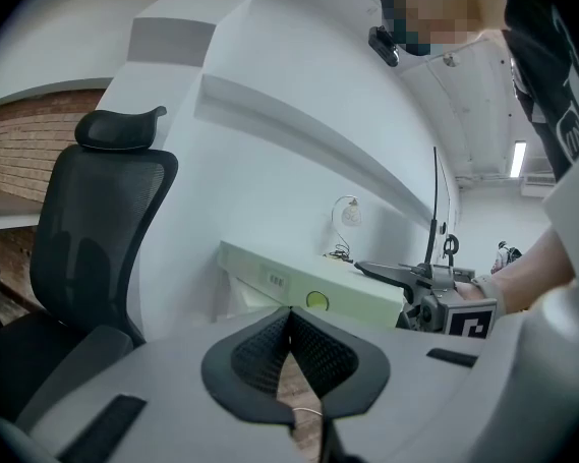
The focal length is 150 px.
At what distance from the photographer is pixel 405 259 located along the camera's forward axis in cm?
157.0

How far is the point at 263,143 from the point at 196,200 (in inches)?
17.65

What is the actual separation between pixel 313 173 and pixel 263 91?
0.53 meters

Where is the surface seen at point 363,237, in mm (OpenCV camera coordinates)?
(592, 50, 1155)

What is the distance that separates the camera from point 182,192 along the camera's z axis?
1.983ft

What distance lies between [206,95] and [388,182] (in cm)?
148.9

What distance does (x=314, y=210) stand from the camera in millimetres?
923

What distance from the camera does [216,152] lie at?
649 millimetres

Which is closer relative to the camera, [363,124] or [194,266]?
[194,266]

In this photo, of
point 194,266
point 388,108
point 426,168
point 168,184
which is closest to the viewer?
point 168,184

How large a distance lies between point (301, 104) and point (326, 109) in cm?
16.7

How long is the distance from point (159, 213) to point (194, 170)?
25.5 centimetres

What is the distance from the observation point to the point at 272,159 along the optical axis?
777 mm

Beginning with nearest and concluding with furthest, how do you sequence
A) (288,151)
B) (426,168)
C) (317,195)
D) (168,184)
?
(168,184) → (288,151) → (317,195) → (426,168)

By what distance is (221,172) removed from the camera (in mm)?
673

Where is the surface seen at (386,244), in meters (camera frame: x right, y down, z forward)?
(0.918, 0.128, 1.321)

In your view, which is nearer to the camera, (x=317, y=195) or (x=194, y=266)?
(x=194, y=266)

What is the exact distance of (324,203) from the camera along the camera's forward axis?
95.0 cm

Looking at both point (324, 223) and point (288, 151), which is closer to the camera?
point (288, 151)

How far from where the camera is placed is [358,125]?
85.3cm

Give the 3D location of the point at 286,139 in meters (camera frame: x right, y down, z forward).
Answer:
(-0.017, -0.526, 0.800)

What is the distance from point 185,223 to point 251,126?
596 millimetres

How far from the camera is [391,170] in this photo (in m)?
1.05
